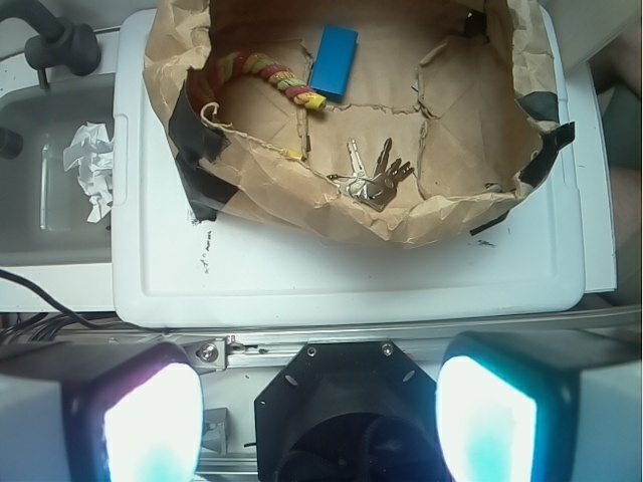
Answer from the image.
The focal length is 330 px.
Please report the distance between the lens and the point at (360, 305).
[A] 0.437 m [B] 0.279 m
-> B
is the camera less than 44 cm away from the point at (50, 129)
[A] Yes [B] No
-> A
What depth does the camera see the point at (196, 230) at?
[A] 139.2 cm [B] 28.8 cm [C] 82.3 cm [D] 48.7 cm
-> B
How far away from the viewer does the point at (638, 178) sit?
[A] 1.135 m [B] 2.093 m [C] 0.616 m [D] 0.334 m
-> D
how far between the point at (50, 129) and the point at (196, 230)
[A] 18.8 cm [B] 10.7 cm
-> A
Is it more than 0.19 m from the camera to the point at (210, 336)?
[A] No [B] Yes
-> B
